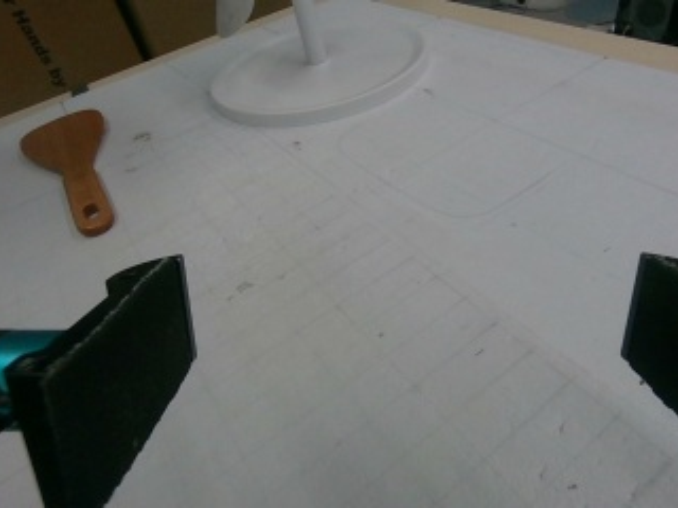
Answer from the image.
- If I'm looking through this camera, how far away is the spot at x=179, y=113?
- 440 millimeters
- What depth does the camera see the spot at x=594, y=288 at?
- 207 millimeters
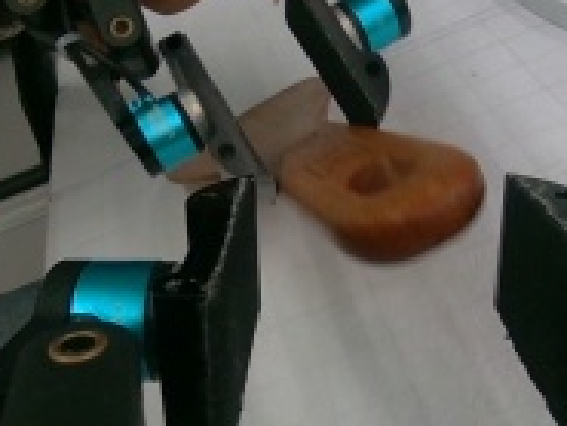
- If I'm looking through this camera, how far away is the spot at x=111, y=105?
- 155 millimeters
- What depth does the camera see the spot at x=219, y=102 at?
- 152 millimeters
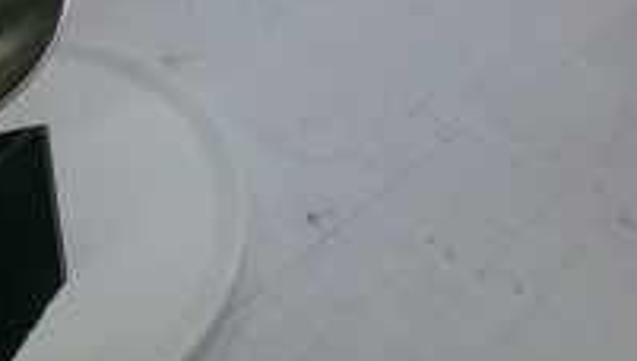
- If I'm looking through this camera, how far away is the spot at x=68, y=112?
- 300 millimeters
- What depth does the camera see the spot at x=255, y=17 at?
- 384 millimeters
